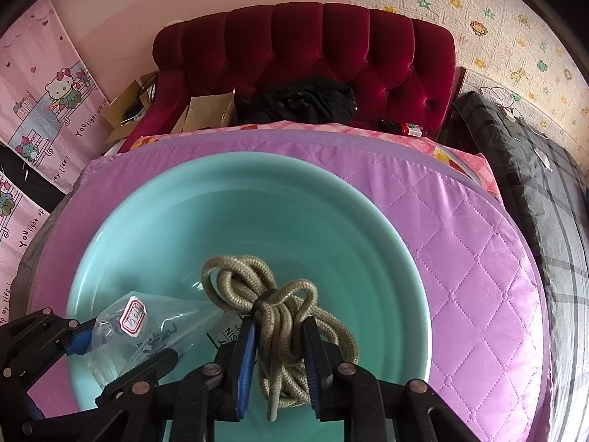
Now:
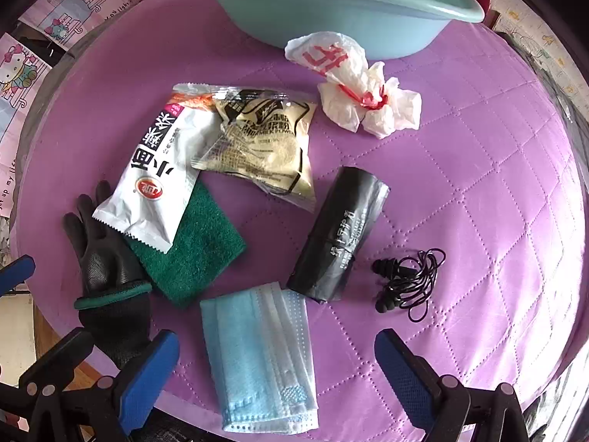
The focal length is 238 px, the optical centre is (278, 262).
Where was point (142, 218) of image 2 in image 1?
out of view
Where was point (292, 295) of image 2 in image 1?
out of view
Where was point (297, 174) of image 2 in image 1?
out of view
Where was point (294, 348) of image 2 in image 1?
out of view
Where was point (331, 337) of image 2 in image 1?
out of view
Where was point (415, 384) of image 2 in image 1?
on the gripper
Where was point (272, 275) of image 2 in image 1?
out of view
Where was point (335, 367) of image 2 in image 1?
out of view
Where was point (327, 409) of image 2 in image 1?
out of view
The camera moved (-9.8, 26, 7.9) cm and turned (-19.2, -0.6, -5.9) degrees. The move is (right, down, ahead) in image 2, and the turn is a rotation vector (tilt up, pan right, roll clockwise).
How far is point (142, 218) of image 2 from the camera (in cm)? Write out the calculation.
Match in image 1: out of view, so can't triangulate
Estimated depth ≈ 12.6 cm
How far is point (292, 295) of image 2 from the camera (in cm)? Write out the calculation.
Match in image 1: out of view, so can't triangulate
Estimated depth ≈ 13.4 cm
